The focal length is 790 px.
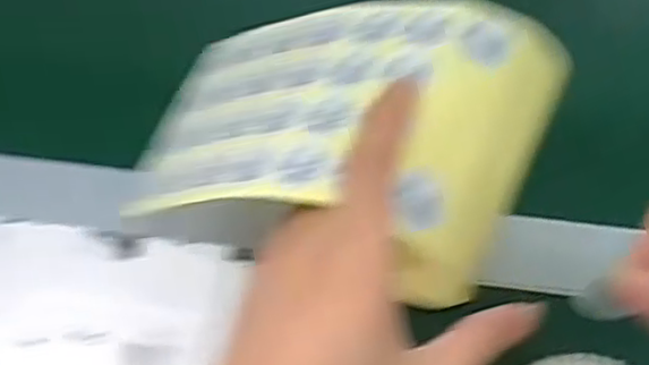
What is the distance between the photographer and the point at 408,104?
305mm

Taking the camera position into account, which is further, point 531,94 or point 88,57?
point 88,57

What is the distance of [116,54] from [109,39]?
2.0 cm

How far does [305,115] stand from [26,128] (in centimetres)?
68.1

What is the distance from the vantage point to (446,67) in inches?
12.53

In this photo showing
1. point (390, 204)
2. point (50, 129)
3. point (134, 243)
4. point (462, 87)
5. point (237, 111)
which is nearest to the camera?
point (390, 204)

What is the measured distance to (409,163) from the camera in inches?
11.79

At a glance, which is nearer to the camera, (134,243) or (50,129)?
(134,243)

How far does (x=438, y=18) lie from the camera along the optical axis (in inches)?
13.14

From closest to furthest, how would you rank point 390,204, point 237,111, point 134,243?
1. point 390,204
2. point 237,111
3. point 134,243

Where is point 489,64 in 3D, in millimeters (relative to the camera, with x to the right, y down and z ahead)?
(68, -49, 325)

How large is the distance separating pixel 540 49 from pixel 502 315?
0.385 ft

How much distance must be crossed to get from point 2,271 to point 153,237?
0.07 m

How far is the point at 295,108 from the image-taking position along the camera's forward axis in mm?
332

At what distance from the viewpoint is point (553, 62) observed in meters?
0.34

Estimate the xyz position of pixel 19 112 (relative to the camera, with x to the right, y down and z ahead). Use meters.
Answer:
(-0.341, -0.078, 0.918)

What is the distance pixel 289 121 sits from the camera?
0.33m

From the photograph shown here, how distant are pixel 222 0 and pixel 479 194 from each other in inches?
31.08

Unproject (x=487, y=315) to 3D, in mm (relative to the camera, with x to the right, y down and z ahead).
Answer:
(61, 50, 292)

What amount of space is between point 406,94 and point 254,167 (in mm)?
68

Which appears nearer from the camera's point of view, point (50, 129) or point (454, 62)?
point (454, 62)

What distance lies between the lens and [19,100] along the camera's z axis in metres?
0.92

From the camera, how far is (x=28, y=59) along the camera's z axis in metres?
0.92
